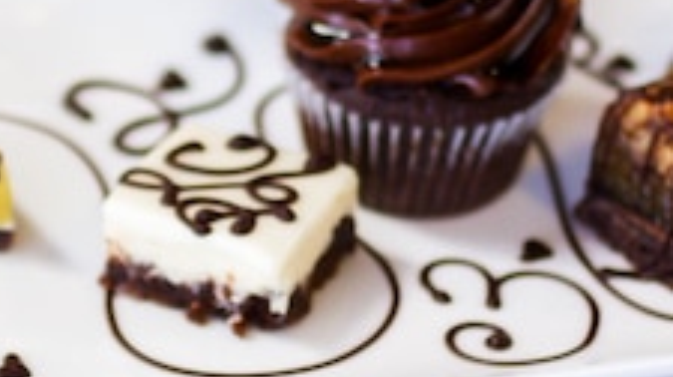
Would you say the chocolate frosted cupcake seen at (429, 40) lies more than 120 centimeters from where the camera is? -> No
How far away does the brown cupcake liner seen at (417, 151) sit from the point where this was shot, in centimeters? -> Depth: 76.0 centimeters.
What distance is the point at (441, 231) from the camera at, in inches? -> Estimated at 30.1 inches.
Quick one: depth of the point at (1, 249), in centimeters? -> That's 75.3 centimeters.
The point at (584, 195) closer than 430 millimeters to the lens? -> No
